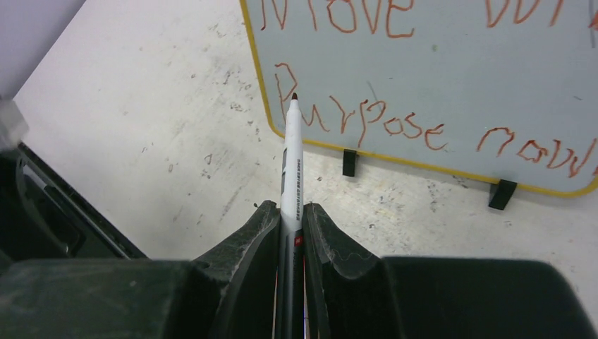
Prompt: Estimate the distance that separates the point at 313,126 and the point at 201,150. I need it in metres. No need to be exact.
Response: My estimate is 0.17 m.

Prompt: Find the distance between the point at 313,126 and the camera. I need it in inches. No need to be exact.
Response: Looks like 13 in.

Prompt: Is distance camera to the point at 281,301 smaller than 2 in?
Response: no

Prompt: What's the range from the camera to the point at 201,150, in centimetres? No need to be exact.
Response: The point at 201,150 sits about 41 cm away.

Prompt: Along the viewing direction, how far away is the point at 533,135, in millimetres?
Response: It's 230 mm away.

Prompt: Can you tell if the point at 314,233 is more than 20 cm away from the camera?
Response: no

